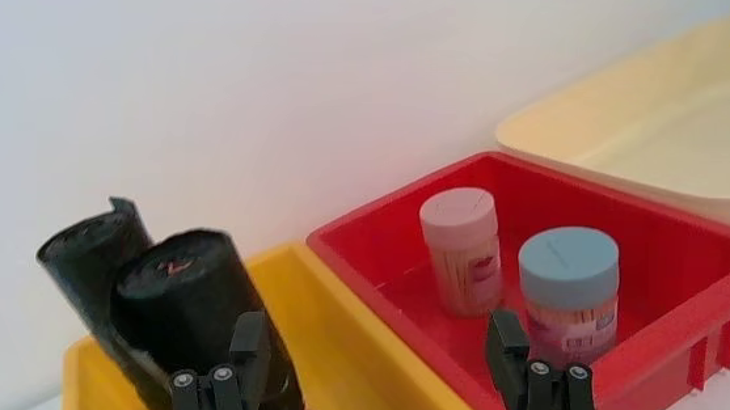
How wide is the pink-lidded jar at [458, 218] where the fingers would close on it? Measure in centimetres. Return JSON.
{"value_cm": 4.9}

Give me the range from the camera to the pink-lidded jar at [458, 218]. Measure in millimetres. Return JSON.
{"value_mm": 357}

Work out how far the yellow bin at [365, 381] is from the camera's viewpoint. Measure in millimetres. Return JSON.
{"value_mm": 356}

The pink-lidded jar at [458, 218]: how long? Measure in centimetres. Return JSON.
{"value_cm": 9.6}

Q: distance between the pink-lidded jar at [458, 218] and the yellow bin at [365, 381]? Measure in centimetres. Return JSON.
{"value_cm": 13.0}

